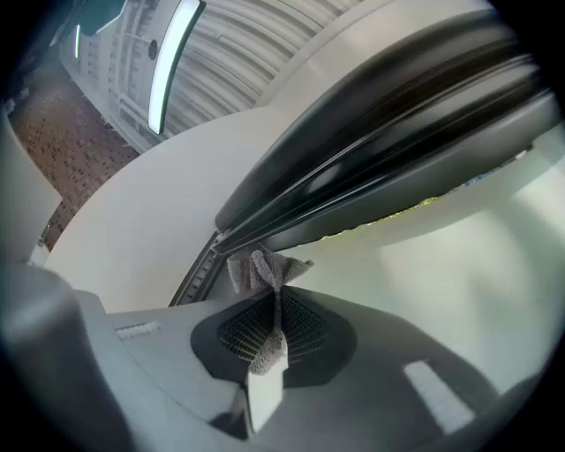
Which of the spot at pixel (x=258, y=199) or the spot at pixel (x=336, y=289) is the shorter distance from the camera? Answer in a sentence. The spot at pixel (x=336, y=289) is closer to the camera.
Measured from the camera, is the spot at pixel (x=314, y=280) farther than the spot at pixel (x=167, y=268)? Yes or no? no
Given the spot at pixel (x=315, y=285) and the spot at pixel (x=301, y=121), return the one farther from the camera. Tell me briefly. The spot at pixel (x=315, y=285).
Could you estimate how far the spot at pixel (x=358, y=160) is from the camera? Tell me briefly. Approximately 6.6cm.
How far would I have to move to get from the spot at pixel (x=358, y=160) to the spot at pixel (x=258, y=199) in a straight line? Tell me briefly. Close to 10.5cm.
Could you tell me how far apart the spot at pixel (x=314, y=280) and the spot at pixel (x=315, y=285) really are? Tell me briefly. About 0.6cm.
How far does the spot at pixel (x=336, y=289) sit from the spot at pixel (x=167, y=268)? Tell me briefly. ~29.9cm
